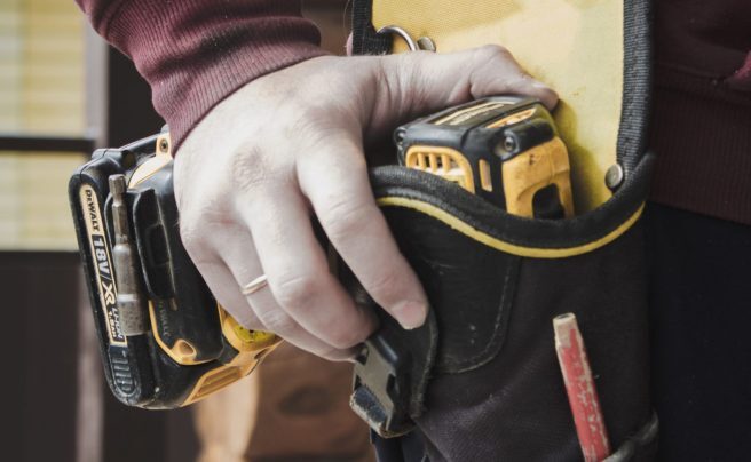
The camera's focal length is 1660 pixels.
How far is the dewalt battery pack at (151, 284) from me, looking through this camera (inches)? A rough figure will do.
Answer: 27
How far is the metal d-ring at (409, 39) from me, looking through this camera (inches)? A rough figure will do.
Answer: 26
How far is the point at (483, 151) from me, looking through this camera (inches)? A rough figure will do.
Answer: 22
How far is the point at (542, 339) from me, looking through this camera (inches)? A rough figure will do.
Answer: 23
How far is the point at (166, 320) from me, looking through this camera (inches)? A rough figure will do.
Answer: 28
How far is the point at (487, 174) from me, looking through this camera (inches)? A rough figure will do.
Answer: 22
